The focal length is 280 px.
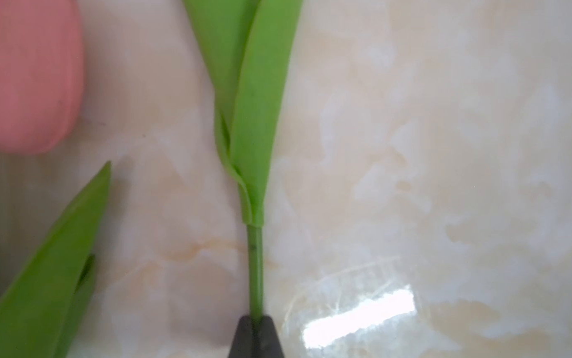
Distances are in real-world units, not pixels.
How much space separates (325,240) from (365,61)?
2.00 inches

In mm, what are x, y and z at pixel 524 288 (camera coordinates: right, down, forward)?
(80, 35, 106)

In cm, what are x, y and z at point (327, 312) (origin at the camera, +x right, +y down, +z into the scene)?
(1.3, 4.1, 9.6)

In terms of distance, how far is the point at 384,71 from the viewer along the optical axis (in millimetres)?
83

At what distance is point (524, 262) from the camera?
104mm

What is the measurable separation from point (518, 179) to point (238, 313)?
0.319 feet

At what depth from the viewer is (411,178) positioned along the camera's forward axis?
91 millimetres

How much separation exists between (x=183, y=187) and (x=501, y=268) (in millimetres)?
107

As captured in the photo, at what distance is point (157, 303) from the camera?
8.6 centimetres

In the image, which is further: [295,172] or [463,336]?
[463,336]

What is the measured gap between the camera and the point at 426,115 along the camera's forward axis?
0.088 meters

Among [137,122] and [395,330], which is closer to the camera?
[137,122]

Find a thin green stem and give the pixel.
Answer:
(256,269)

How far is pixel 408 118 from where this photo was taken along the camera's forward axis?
0.087m

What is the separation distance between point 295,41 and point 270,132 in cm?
2.5

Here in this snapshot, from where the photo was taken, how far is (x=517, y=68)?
8.9cm

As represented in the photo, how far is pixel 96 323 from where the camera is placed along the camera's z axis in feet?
0.276
